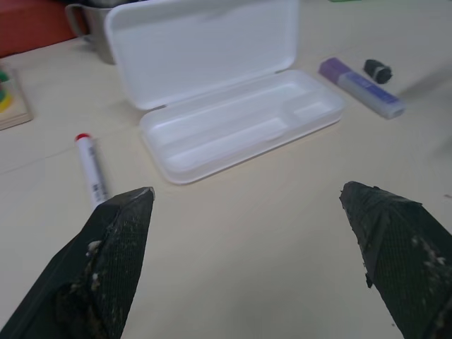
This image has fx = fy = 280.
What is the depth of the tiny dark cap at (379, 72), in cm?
37.3
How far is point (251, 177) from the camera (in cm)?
24.7
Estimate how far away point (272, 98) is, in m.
0.328
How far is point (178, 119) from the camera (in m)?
0.304
